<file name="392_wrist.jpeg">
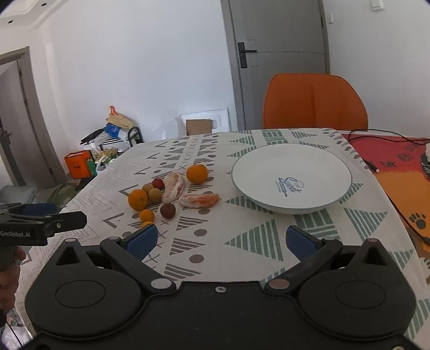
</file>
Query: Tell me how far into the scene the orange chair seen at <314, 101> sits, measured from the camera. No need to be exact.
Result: About 76 cm.
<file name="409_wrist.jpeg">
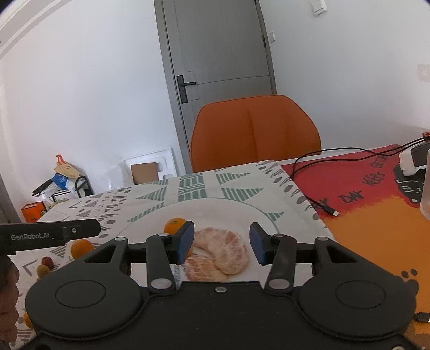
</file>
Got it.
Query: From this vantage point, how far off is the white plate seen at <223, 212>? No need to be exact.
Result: About 27 cm.
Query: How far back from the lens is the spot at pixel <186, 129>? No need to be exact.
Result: About 161 cm.
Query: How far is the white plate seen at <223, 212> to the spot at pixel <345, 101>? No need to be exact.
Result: About 85 cm.
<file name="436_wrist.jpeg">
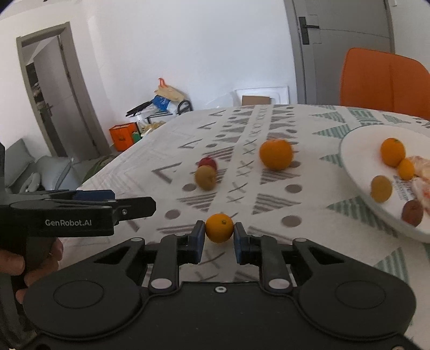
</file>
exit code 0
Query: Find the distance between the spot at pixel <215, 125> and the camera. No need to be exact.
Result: About 40 cm.
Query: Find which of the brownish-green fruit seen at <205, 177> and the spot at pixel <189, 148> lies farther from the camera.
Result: The spot at pixel <189, 148>.
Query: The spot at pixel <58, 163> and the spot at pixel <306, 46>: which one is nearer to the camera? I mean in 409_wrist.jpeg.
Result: The spot at pixel <306, 46>.
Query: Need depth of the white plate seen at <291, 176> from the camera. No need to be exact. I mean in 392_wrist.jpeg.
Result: About 36 cm.
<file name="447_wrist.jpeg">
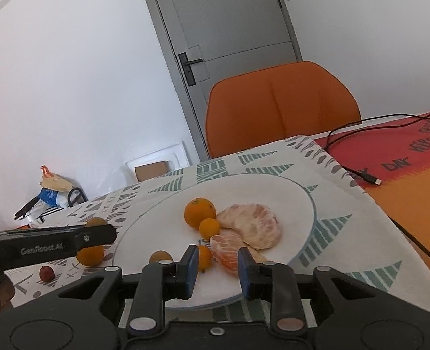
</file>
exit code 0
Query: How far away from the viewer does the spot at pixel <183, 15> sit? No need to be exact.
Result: About 142 cm.
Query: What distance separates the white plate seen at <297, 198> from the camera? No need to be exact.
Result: About 24 cm.
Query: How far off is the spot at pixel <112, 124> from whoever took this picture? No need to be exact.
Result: About 168 cm.
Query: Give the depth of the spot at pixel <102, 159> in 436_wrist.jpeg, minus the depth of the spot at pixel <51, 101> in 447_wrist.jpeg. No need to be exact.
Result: 86 cm.
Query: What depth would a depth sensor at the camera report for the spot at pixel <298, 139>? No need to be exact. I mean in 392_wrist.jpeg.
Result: About 49 cm.
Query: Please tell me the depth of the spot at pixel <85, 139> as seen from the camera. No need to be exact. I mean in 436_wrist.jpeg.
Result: About 230 cm.
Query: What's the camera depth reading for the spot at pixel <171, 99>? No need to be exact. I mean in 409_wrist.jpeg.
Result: About 150 cm.
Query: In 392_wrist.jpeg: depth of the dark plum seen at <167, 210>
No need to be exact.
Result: About 31 cm.
